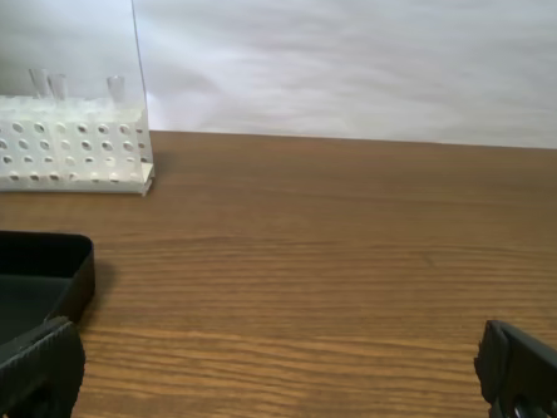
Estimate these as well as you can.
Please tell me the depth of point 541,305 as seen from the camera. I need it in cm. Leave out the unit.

34.7

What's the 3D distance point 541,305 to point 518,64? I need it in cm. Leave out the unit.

36.8

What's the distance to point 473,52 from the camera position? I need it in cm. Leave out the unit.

55.6

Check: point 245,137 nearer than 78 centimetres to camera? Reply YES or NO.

YES

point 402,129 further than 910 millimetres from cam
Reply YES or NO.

NO

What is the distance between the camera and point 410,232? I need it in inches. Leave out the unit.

17.0

